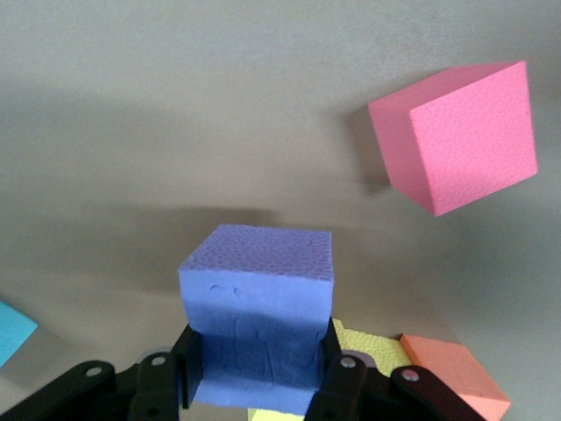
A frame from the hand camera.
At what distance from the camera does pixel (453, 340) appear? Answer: 0.294m
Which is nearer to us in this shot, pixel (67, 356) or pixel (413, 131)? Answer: Pixel (413, 131)
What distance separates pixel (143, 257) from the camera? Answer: 0.237m
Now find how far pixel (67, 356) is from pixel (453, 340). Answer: 0.316m
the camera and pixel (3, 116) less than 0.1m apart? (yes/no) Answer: No
